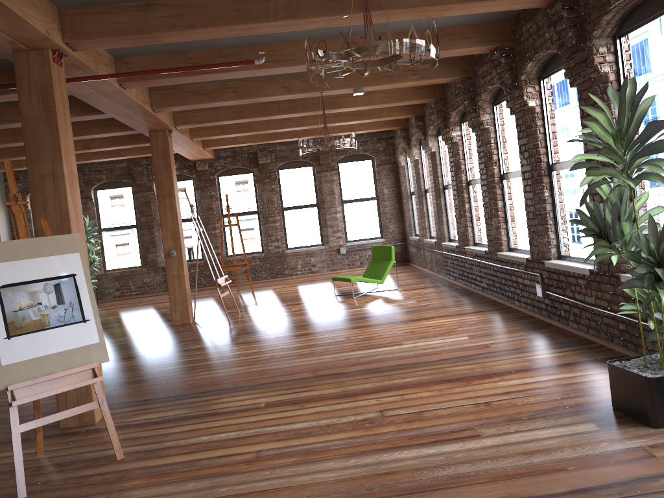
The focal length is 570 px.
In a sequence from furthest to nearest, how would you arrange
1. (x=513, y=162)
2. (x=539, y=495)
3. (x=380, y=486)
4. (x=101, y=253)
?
(x=101, y=253) → (x=513, y=162) → (x=380, y=486) → (x=539, y=495)

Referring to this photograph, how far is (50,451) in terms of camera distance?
4.21 m

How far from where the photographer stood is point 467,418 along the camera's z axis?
154 inches

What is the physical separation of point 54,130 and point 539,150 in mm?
4826

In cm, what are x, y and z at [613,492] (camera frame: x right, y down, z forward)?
(136, 130, 277)

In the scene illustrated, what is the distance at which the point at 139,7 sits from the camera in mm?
4685

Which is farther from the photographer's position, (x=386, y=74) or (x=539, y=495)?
(x=386, y=74)

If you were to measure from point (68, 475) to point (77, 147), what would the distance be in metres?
7.82

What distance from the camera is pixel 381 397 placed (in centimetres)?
455

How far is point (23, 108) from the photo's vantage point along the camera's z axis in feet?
15.2

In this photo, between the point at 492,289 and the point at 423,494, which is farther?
the point at 492,289

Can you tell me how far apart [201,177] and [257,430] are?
33.8 ft

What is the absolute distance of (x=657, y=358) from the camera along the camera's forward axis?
3.78 m

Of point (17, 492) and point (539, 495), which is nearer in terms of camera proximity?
point (539, 495)

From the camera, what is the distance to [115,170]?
44.9 ft

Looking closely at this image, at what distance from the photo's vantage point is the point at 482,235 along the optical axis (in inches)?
348

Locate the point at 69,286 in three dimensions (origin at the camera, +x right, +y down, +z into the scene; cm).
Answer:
(-184, 45, 402)

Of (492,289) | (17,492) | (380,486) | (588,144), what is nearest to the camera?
(380,486)

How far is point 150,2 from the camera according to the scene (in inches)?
185

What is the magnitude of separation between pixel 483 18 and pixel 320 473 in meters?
4.96

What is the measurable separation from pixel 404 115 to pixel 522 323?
17.6 feet

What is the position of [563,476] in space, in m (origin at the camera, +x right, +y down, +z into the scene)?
(1.20, 1.32, 2.98)

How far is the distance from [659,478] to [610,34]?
11.6ft
